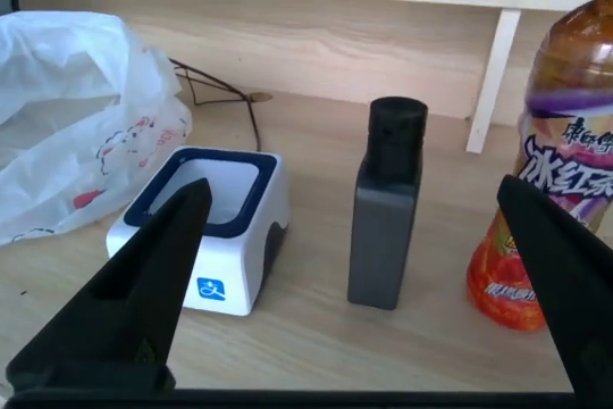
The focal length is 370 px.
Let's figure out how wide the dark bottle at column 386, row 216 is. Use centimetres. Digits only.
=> 3.2
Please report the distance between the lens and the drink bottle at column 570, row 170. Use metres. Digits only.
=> 0.170
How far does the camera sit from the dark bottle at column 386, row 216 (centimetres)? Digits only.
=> 19.9
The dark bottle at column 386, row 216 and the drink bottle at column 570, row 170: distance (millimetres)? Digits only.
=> 89
